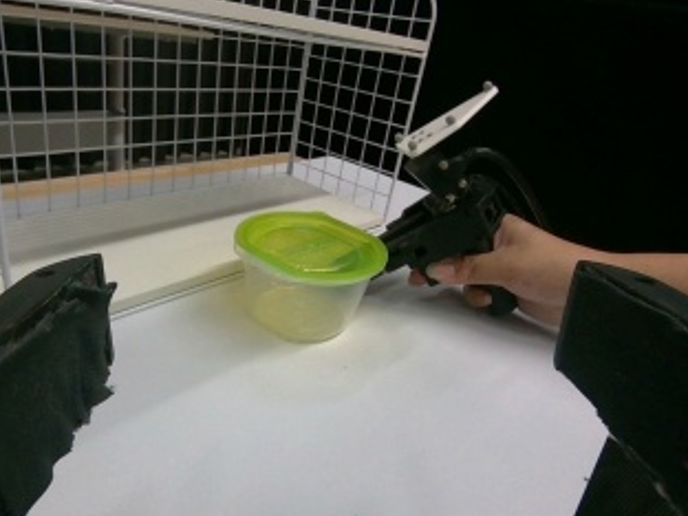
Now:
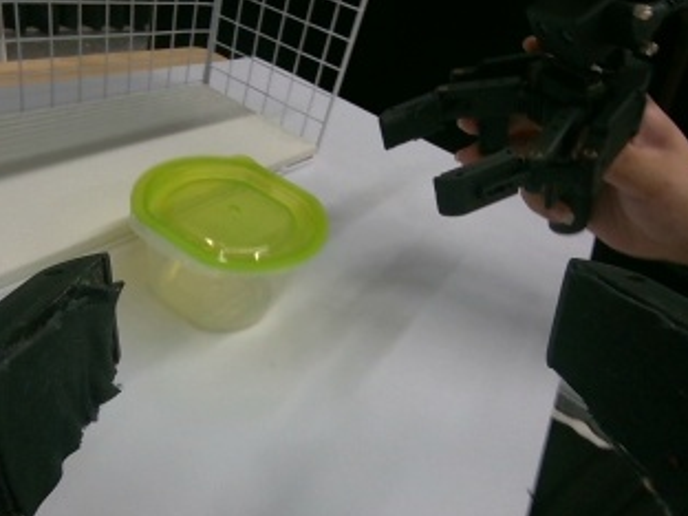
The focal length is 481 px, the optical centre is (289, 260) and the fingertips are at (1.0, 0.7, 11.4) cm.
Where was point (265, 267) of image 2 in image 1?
[337, 278]
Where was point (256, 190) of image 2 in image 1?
[331, 234]
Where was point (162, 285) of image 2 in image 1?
[256, 308]
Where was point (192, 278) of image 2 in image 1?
[281, 300]
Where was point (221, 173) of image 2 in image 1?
[303, 223]
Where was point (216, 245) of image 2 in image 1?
[299, 266]
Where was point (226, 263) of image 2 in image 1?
[305, 273]
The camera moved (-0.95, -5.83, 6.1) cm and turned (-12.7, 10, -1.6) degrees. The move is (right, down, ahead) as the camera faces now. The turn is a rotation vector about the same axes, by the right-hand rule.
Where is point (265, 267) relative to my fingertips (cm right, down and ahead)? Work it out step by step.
In image 1: (337, 278)
Lens distortion: small
With the camera's turn undone = (337, 278) rotated by (12.7, -10, 1.6) degrees = (254, 170)
Shift in y = 170 - 267 = -97 px
Pixels from centre = 170 - 260 = -90 px
Depth = (focal length × move down - pixels from centre × move ahead) / shift = (481 × (-5.83) - (-90) × 6.1) / (-97) = (-2804.23 - (-549)) / (-97) = -2255.23 / (-97) = 23.2 cm
Right of the camera = (x - centre x) × depth / focal length = (265 - 289) × 23.2 / 481 = -1.2 cm
Down from the camera = (y - centre y) × depth / focal length = (267 - 260) × 23.2 / 481 = 0.3 cm
Offset = (right, down, depth) - fingertips = (-1.2, 0.3, 23.2) - (1.0, 0.7, 11.4) = (-2.2, -0.4, 11.8) cm
Between the fingers? no
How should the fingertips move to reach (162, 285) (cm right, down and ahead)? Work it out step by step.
In image 1: (256, 308)
Lens distortion: small
With the camera's turn undone = (256, 308) rotated by (12.7, -10, 1.6) degrees = (169, 198)
Shift in y = 198 - 285 = -87 px
Pixels from centre = 198 - 260 = -62 px
Depth = (focal length × move down - pixels from centre × move ahead) / shift = (481 × (-5.83) - (-62) × 6.1) / (-87) = (-2804.23 - (-378.2)) / (-87) = -2426.03 / (-87) = 27.9 cm
Right of the camera = (x - centre x) × depth / focal length = (162 - 289) × 27.9 / 481 = -7.4 cm
Down from the camera = (y - centre y) × depth / focal length = (285 - 260) × 27.9 / 481 = 1.5 cm
Offset = (right, down, depth) - fingertips = (-7.4, 1.5, 27.9) - (1.0, 0.7, 11.4) = (-8.4, 0.8, 16.5) cm
Between the fingers? no
